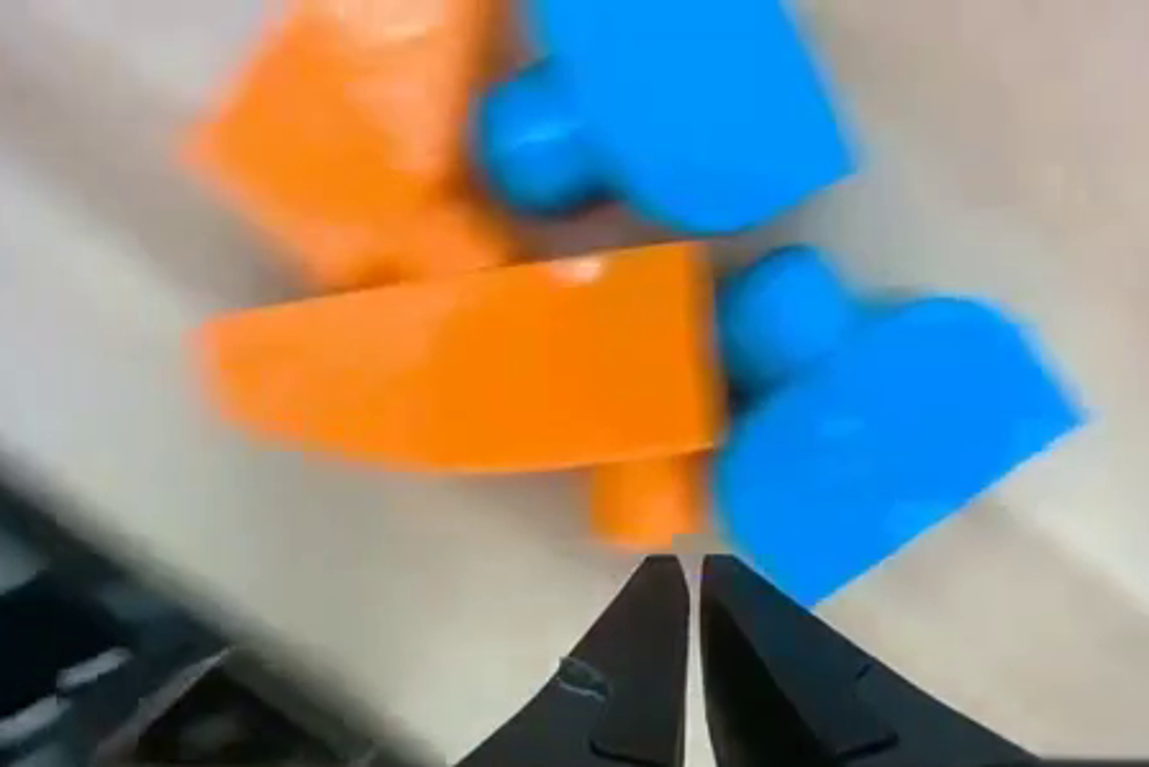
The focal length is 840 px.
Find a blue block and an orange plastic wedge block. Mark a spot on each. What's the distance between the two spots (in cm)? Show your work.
Blue block: pixel (668, 114), depth ≈ 14.1 cm
Orange plastic wedge block: pixel (332, 139), depth ≈ 14.8 cm
Difference across the image ≈ 6.0 cm
Depth difference = 14.8 - 14.1 = 0.7 cm
Total distance = sqrt(difference across the image^2 + depth difference^2) = sqrt(6.0^2 + 0.7^2) = 6.0 cm
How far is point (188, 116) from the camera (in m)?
0.177
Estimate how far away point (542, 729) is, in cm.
6.3
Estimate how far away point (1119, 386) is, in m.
0.176
